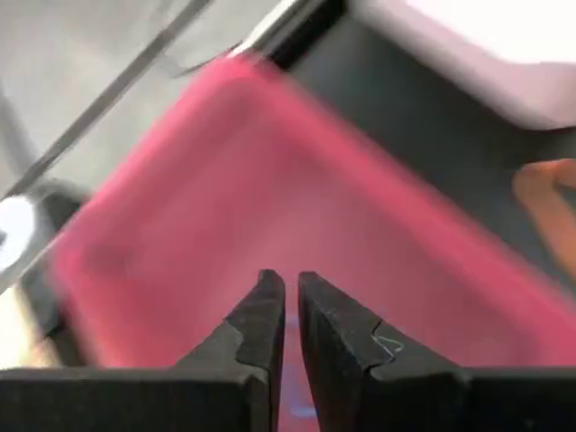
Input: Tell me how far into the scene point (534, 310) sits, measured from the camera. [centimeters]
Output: approximately 17.3 cm
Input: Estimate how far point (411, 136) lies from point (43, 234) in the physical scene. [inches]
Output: approximately 61.6 in
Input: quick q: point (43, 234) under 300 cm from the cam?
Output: yes
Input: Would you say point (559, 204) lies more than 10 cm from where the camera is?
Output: yes
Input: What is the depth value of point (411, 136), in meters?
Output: approximately 0.263 m
